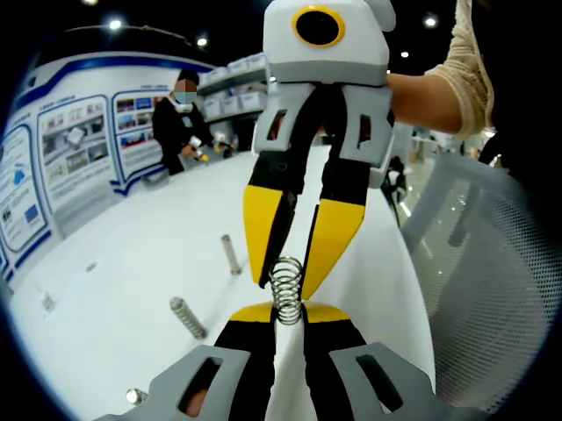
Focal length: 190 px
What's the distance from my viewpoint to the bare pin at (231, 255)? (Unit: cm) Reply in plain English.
The depth of the bare pin at (231, 255) is 22.3 centimetres.
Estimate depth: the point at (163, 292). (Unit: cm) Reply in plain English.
The z-distance from the camera to the point at (163, 292) is 20.4 centimetres.
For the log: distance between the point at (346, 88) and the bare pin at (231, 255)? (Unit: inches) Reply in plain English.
Taking depth into account, the point at (346, 88) and the bare pin at (231, 255) are 8.4 inches apart.
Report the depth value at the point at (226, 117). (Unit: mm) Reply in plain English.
The point at (226, 117) lies at roughly 2236 millimetres from the camera.
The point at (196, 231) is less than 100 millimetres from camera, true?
no
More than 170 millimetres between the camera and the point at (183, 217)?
yes
